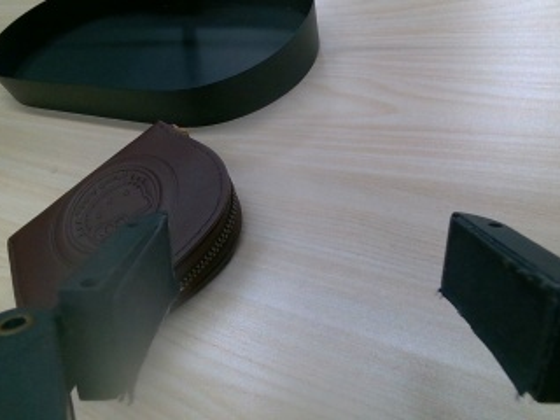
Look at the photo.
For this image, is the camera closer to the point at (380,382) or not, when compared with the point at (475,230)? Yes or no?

no

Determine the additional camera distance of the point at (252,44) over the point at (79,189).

~10.3 cm

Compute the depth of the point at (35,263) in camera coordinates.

~16.6 cm

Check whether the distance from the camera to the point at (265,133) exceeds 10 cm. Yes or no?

yes

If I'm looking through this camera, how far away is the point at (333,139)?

~21.6 cm

